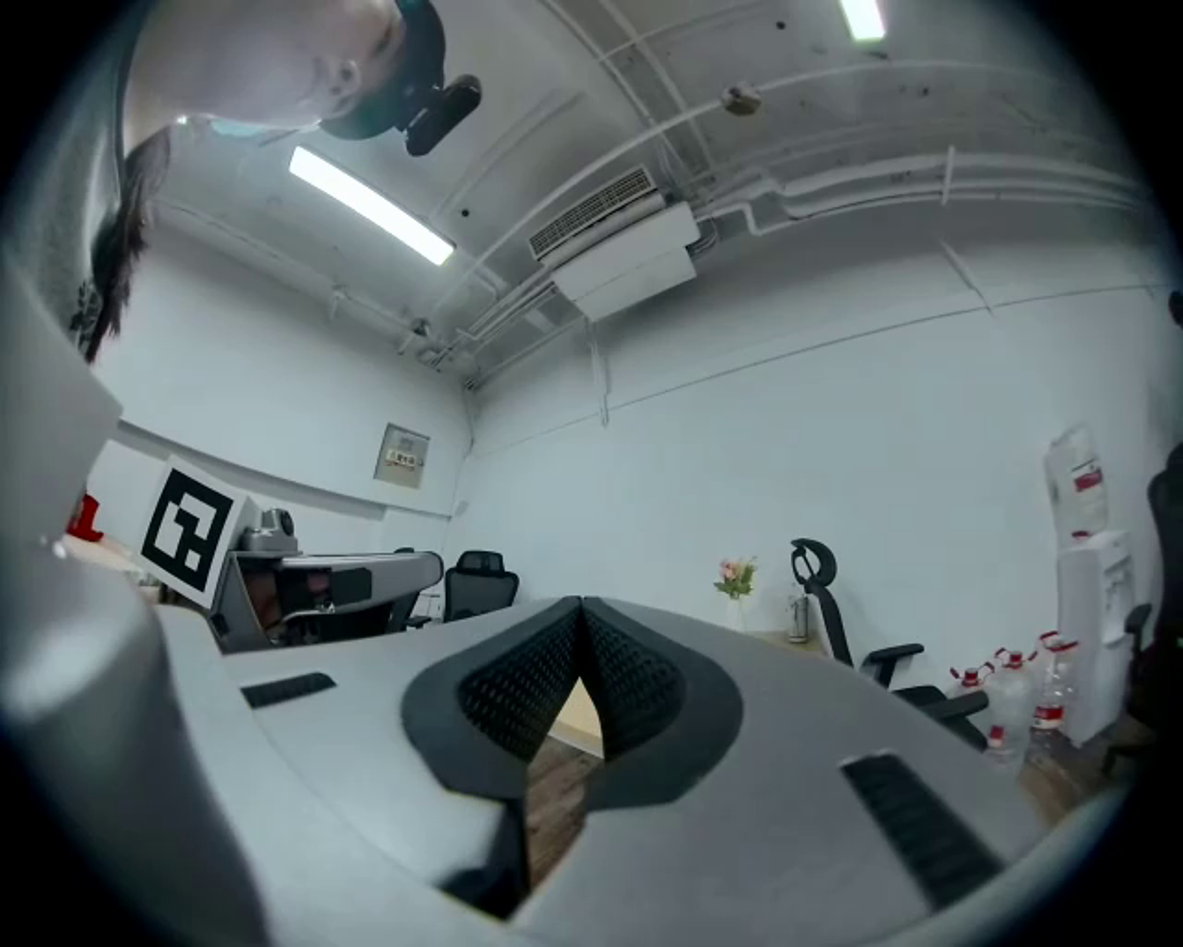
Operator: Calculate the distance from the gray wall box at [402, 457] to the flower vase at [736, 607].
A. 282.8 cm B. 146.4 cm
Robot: A
